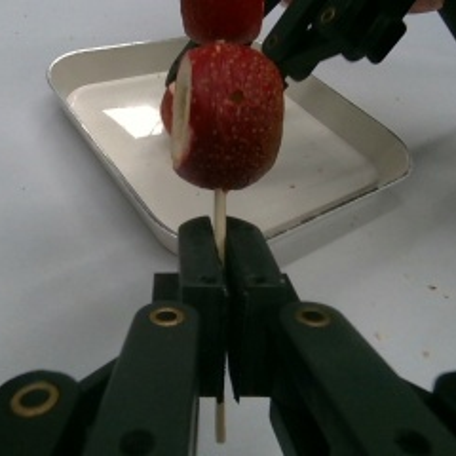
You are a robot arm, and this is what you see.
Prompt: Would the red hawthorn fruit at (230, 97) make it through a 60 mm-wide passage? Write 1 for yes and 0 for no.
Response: 1

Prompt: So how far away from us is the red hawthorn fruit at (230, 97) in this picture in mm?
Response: 77

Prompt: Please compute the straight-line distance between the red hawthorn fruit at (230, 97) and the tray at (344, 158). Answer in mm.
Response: 169

